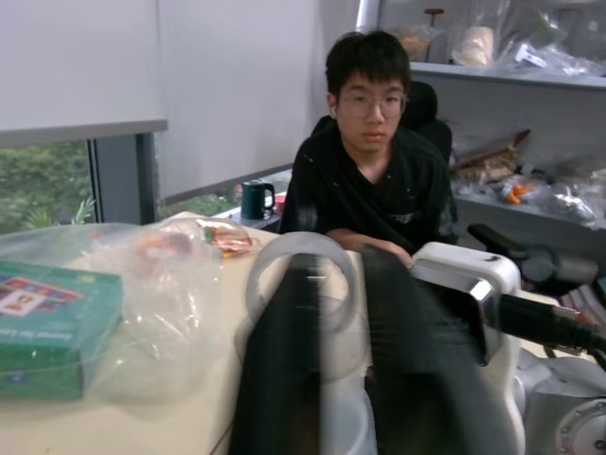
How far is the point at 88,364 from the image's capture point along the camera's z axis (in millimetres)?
339

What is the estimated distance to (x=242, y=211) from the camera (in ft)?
5.137

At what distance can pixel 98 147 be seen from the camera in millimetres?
976

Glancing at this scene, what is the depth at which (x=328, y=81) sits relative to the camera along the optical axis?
84.1cm

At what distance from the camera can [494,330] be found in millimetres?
159

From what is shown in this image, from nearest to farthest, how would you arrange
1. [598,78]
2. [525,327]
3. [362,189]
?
[525,327], [362,189], [598,78]

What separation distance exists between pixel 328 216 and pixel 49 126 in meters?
0.624

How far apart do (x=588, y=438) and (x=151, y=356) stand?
0.370 meters

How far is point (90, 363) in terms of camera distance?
0.342 metres

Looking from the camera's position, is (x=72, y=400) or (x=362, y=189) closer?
(x=72, y=400)

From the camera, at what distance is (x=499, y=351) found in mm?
167

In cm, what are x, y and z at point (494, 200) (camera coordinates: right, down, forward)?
(71.7, -11.2, 136.5)

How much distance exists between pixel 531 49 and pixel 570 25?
166 millimetres

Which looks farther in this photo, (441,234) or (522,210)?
(522,210)

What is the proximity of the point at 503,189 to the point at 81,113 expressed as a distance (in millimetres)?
1322

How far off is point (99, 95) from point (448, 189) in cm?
83.7

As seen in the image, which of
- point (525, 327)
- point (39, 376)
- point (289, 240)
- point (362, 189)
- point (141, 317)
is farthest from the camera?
point (362, 189)

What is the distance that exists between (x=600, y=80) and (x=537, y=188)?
0.376m

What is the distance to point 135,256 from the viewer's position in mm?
446

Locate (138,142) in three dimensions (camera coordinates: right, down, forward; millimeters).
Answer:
(-407, -224, 952)

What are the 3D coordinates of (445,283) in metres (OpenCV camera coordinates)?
(0.063, 0.023, 0.161)

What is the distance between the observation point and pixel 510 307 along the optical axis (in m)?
0.153

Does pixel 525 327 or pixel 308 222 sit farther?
pixel 308 222
